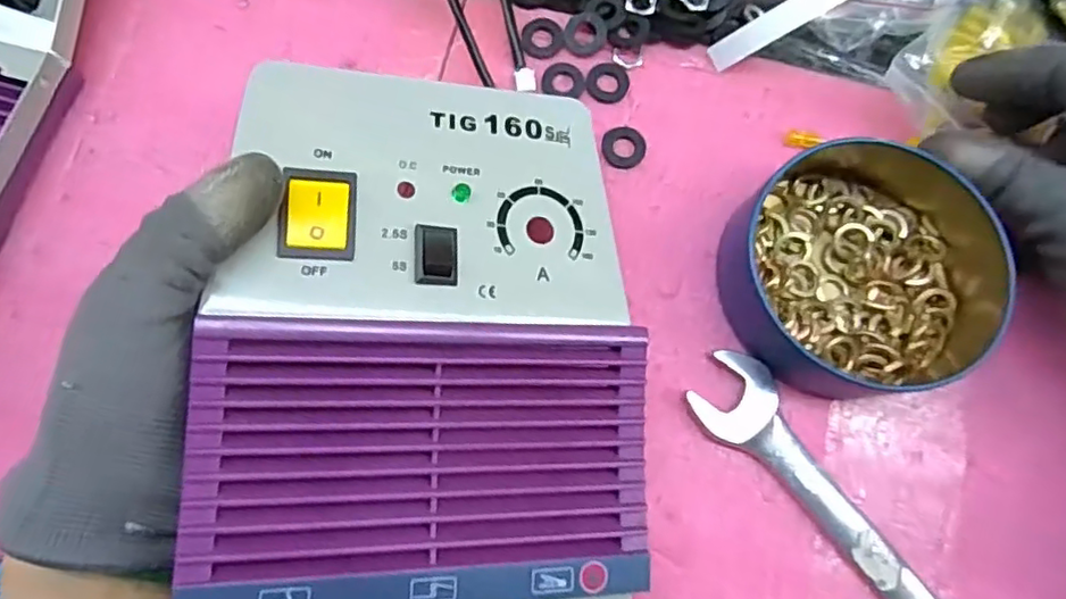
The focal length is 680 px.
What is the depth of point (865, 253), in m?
0.255
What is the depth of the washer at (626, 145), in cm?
30.2
